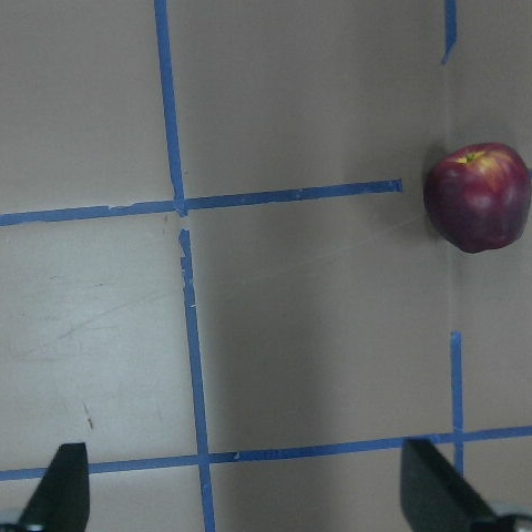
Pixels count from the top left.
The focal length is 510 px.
The sideways and vertical offset from the gripper's axis to the apple is 0.195 meters to the right and 0.091 meters up.
The approach-axis offset between the TCP and the apple is 0.241 meters.
